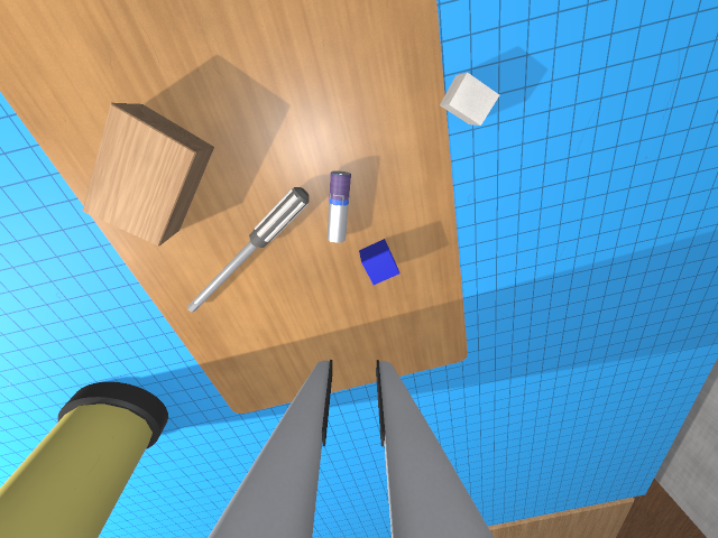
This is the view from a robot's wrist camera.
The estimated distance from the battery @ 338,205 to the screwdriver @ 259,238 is 6.2 cm.
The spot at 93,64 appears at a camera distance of 17.0 cm.
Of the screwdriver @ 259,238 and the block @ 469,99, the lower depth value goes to the block.
